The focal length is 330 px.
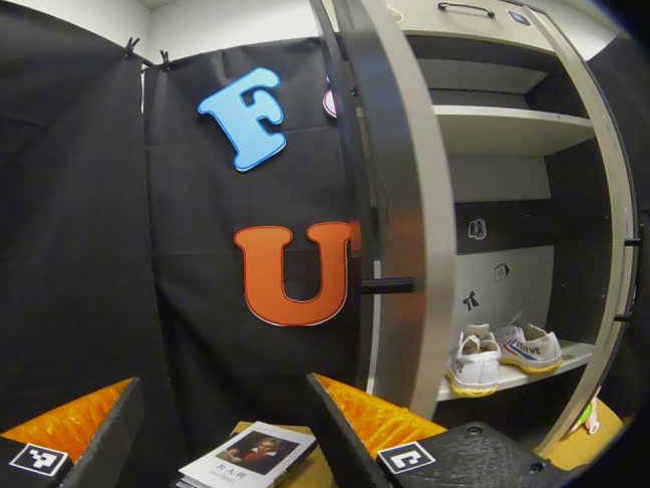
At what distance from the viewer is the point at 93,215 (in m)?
0.63

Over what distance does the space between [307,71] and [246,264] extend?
707 mm

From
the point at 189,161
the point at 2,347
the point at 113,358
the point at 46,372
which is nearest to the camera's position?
the point at 2,347

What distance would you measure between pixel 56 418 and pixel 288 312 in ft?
2.74

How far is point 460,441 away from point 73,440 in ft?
0.41

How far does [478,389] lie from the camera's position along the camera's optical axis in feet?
1.15

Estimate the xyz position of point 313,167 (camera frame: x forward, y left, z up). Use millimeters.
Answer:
(890, 25, 246)

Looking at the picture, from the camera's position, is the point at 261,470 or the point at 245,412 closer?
the point at 261,470

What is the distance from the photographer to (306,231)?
892 millimetres

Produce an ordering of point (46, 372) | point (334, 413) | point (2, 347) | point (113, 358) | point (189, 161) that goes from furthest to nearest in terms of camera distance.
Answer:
point (189, 161), point (113, 358), point (46, 372), point (2, 347), point (334, 413)

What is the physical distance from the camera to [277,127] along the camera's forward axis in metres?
0.88

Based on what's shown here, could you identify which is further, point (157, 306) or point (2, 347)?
point (157, 306)

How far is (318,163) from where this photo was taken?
2.920 ft

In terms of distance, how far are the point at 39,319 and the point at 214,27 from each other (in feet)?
5.68

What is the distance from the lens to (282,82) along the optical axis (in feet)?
2.88

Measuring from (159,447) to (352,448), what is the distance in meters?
1.09

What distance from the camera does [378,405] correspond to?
11.9cm

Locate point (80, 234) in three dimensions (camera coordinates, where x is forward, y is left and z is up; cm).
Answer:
(59.0, 56.4, 2.6)

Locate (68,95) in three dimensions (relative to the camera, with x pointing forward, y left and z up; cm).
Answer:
(51.8, 59.4, 43.2)

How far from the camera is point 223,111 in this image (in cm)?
87.4

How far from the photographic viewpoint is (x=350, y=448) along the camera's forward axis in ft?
0.29

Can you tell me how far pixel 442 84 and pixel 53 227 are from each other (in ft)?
3.04

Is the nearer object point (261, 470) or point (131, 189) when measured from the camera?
point (261, 470)
